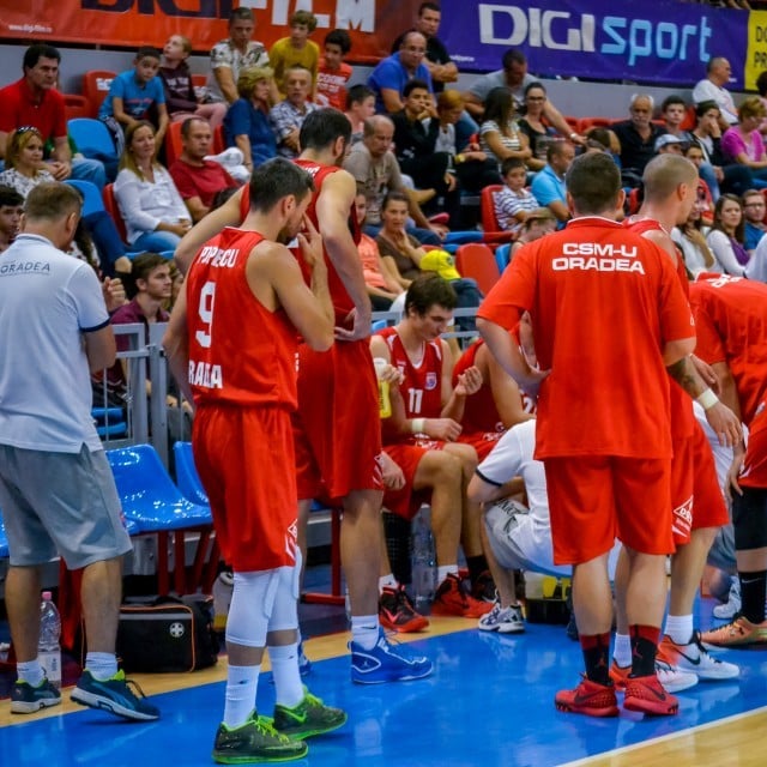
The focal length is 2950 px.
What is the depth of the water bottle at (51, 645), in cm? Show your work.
Edge pixels: (48, 591), (50, 681)
Real size: about 34.3 cm
Apparent size = sqrt((50 - 48)^2 + (681 - 591)^2) = 90 px
Depth = focal length * real size / apparent size = 2950 * 34.3 / 90 = 1124.3 cm
